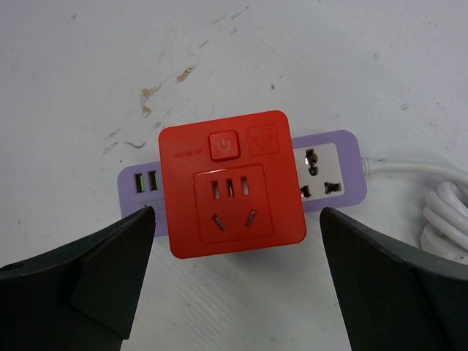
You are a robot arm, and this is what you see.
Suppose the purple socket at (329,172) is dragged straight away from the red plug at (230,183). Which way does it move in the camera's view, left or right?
right
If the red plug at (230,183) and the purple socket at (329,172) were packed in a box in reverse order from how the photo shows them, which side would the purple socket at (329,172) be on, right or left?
left
